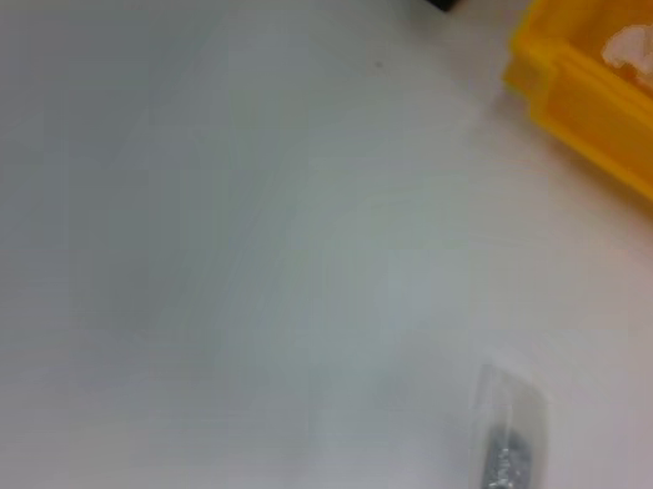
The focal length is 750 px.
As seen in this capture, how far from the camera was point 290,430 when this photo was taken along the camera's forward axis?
0.832 feet

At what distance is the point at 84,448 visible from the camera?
0.253m

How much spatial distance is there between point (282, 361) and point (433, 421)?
5.4cm

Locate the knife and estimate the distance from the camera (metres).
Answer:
(505, 480), 0.249 metres

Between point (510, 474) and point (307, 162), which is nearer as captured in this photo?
point (510, 474)

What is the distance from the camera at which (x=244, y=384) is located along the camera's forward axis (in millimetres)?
257

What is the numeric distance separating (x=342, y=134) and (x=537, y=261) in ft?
0.272

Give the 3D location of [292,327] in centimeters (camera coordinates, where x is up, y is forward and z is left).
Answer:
(-2.9, 26.1, 1.2)

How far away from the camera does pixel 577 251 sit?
0.266 m

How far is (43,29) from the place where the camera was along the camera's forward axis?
28.8 centimetres

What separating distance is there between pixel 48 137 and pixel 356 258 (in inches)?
4.80

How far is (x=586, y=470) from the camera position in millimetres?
250

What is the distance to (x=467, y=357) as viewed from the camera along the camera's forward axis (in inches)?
10.18

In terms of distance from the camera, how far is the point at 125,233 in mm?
270

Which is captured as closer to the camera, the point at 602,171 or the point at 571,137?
the point at 571,137

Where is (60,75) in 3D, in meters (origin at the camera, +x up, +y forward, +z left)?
(0.064, 0.284, 0.100)

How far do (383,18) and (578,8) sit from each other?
0.076 metres
